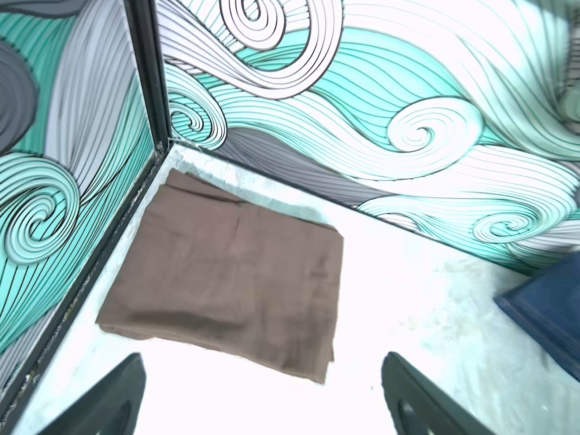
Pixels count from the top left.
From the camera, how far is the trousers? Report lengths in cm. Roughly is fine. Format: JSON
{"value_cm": 40}

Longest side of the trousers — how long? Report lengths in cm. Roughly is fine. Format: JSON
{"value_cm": 33}

